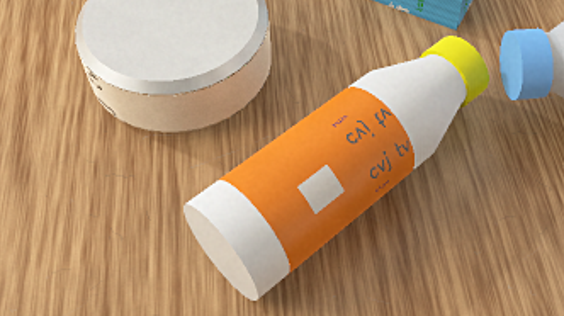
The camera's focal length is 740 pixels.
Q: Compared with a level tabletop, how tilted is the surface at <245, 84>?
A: 90°
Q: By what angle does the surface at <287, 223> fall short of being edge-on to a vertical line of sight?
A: 47°
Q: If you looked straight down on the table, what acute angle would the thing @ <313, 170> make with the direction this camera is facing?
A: 54°
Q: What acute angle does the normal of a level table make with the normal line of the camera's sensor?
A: 34°
